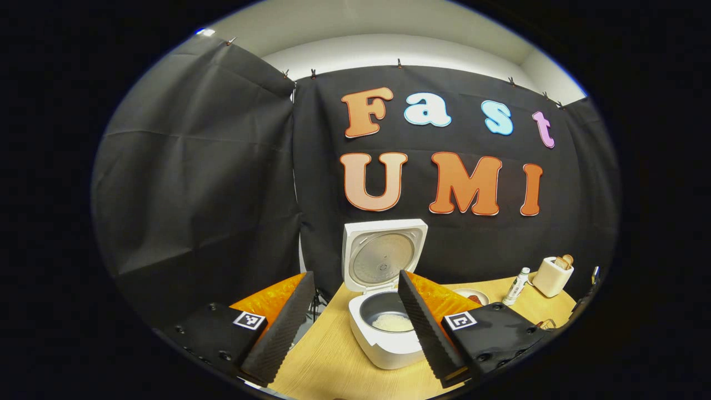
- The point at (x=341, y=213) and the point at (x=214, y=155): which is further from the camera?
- The point at (x=341, y=213)
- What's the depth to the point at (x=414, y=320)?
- 91 mm
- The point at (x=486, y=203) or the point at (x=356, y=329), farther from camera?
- The point at (x=486, y=203)
